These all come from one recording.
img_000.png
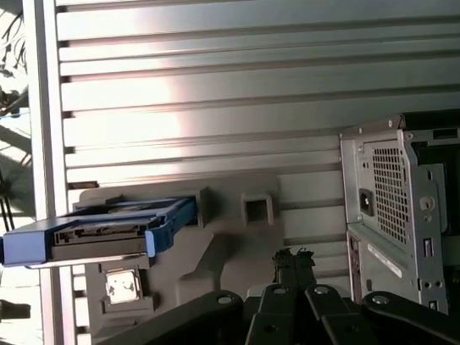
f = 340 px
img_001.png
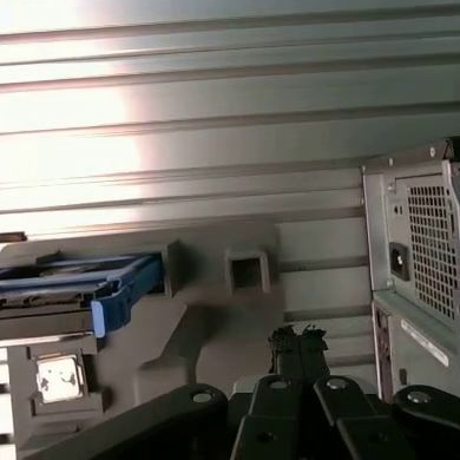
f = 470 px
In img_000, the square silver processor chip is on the left.
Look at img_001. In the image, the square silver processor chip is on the left.
